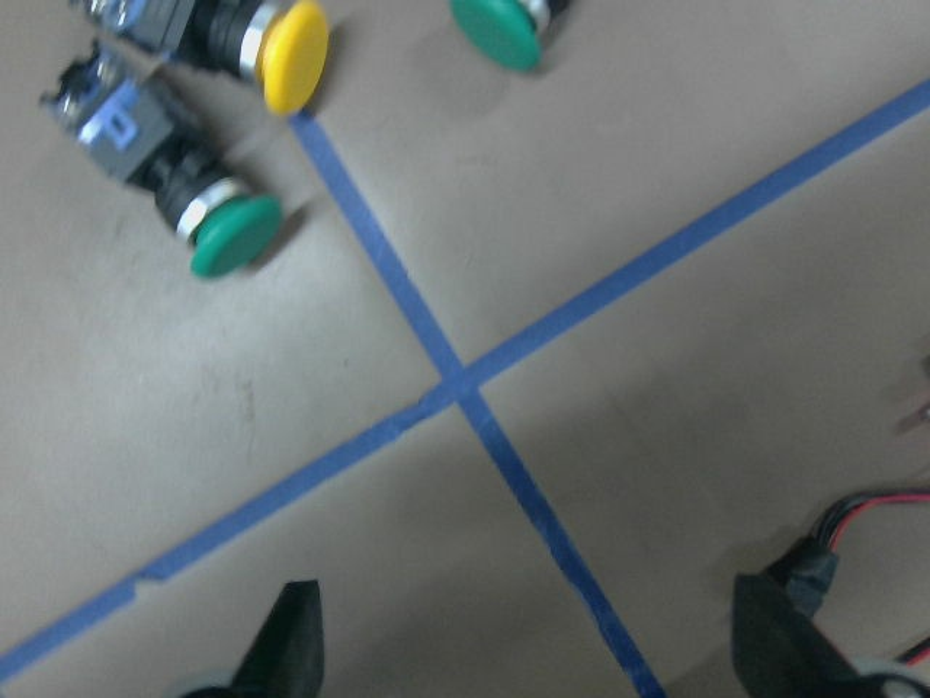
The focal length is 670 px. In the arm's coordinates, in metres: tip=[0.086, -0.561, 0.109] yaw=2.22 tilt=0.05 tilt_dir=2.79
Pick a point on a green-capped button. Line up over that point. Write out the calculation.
Green-capped button: pixel (240, 229)
Spot straight below the gripper: (488, 467)
Offset right in the picture ≈ -0.085 m
Offset up in the picture ≈ 0.095 m
Picture right, in the arm's axes = (cos(yaw), sin(yaw)) = (cos(2.22), sin(2.22)) = (-0.605, 0.797)
Picture up, in the arm's axes = (-sin(yaw), cos(yaw)) = (-0.797, -0.605)
Move = offset right * picture right + offset up * picture up = -0.085 * (-0.605, 0.797) + 0.095 * (-0.797, -0.605) = (-0.024, -0.125) m
Target = tip + move = (0.086, -0.561) + (-0.024, -0.125) = (0.062, -0.686) m
Distance to move = sqrt((-0.024)^2 + (-0.125)^2) = 0.127 m
Lined up before the move (within 0.02 m)? 0.127 >= 0.02, so no
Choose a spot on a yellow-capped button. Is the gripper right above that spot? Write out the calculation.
Yellow-capped button: pixel (295, 44)
Spot straight below the gripper: (488, 467)
Offset right in the picture ≈ -0.065 m
Offset up in the picture ≈ 0.156 m
Picture right, in the arm's axes = (cos(yaw), sin(yaw)) = (cos(2.22), sin(2.22)) = (-0.605, 0.797)
Picture up, in the arm's axes = (-sin(yaw), cos(yaw)) = (-0.797, -0.605)
Move = offset right * picture right + offset up * picture up = -0.065 * (-0.605, 0.797) + 0.156 * (-0.797, -0.605) = (-0.085, -0.146) m
Target = tip + move = (0.086, -0.561) + (-0.085, -0.146) = (0.001, -0.707) m
Distance to move = sqrt((-0.085)^2 + (-0.146)^2) = 0.169 m
Lined up (within 0.02 m)? 0.169 >= 0.02, so no
